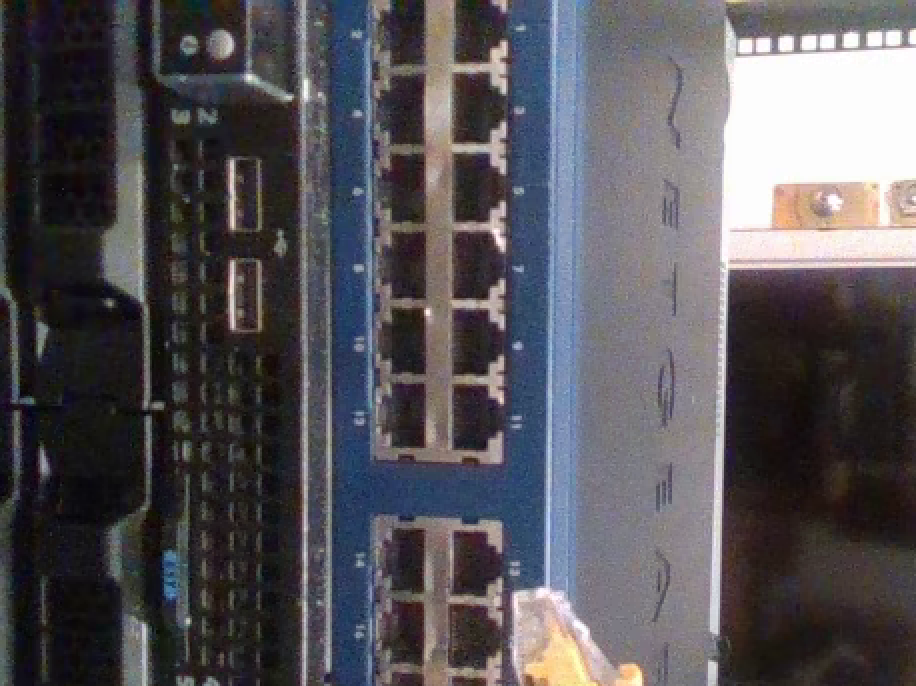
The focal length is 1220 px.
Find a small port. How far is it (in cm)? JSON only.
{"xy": [245, 185], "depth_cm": 22.4}
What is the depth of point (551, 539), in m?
0.23
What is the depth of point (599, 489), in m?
0.26
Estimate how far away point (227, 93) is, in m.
0.21
